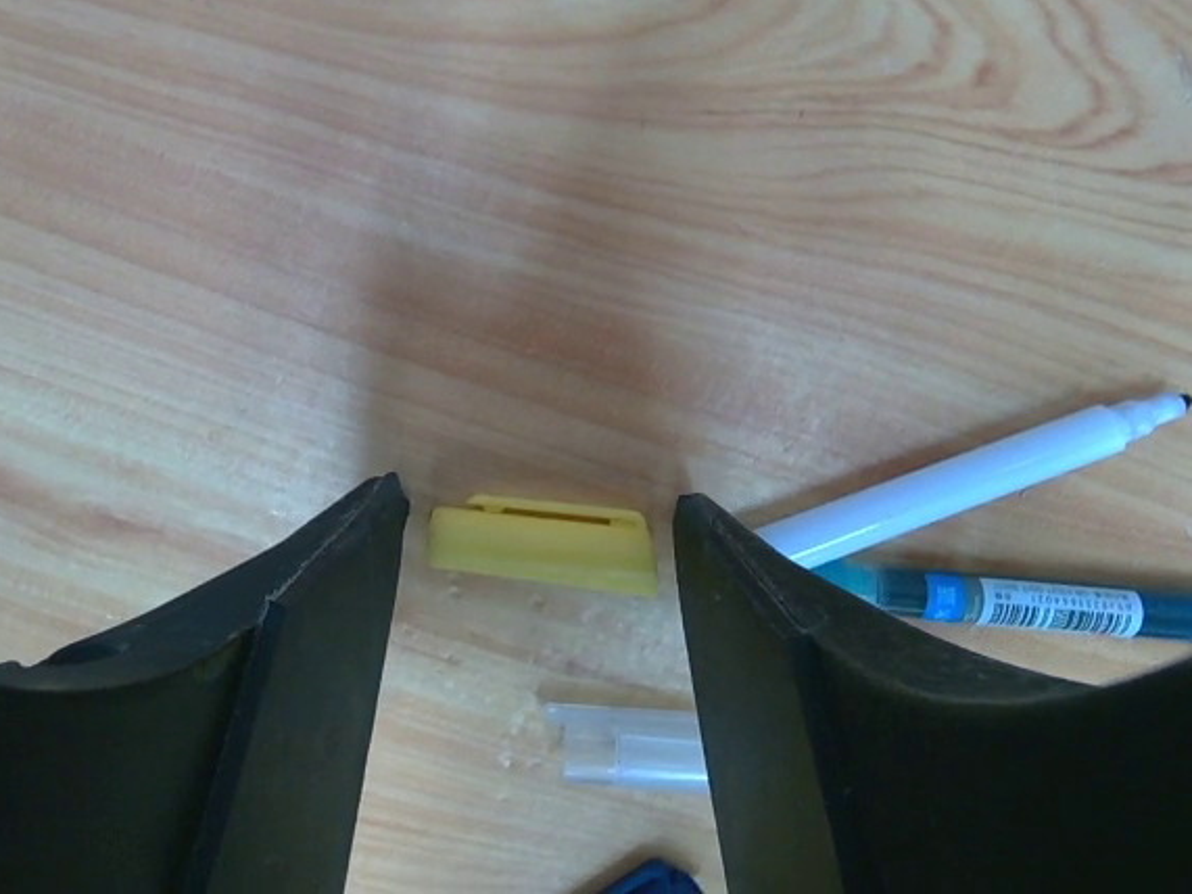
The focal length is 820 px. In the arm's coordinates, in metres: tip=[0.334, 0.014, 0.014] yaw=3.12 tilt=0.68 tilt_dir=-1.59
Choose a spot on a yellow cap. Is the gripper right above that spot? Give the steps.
Yellow cap: at (504, 537)
Where the gripper would land: (533, 498)
Gap right in the picture ≈ -0.005 m
Gap up in the picture ≈ -0.006 m
Picture right, in the arm's axes = (cos(yaw), sin(yaw)) = (cos(3.12), sin(3.12)) = (-1.000, 0.022)
Picture up, in the arm's axes = (-sin(yaw), cos(yaw)) = (-0.022, -1.000)
Move = gap right · picture right + gap up · picture up = -0.005 · (-1.000, 0.022) + (-0.006) · (-0.022, -1.000) = (0.005, 0.006) m
New position = tip + move = (0.334, 0.014) + (0.005, 0.006) = (0.339, 0.020) m
Distance to move = √(0.005² + 0.006²) = 0.008 m
Lined up (within 0.02 m)? 0.008 < 0.02, so yes
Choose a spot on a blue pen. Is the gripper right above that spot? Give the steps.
Blue pen: at (1013, 602)
Where the gripper would land: (533, 498)
Gap right in the picture ≈ 0.087 m
Gap up in the picture ≈ -0.016 m
Picture right, in the arm's axes = (cos(yaw), sin(yaw)) = (cos(3.12), sin(3.12)) = (-1.000, 0.022)
Picture up, in the arm's axes = (-sin(yaw), cos(yaw)) = (-0.022, -1.000)
Move = gap right · picture right + gap up · picture up = 0.087 · (-1.000, 0.022) + (-0.016) · (-0.022, -1.000) = (-0.087, 0.018) m
New position = tip + move = (0.334, 0.014) + (-0.087, 0.018) = (0.247, 0.032) m
Distance to move = √((-0.087)² + 0.018²) = 0.089 m
Lined up (within 0.02 m)? 0.089 ≥ 0.02, so no
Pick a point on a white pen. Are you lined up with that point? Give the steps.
White pen: at (1088, 435)
Where the gripper would land: (533, 498)
Gap right in the picture ≈ 0.098 m
Gap up in the picture ≈ 0.015 m
Picture right, in the arm's axes = (cos(yaw), sin(yaw)) = (cos(3.12), sin(3.12)) = (-1.000, 0.022)
Picture up, in the arm's axes = (-sin(yaw), cos(yaw)) = (-0.022, -1.000)
Move = gap right · picture right + gap up · picture up = 0.098 · (-1.000, 0.022) + 0.015 · (-0.022, -1.000) = (-0.098, -0.013) m
New position = tip + move = (0.334, 0.014) + (-0.098, -0.013) = (0.236, 0.001) m
Distance to move = √((-0.098)² + (-0.013)²) = 0.099 m
Lined up (within 0.02 m)? 0.099 ≥ 0.02, so no
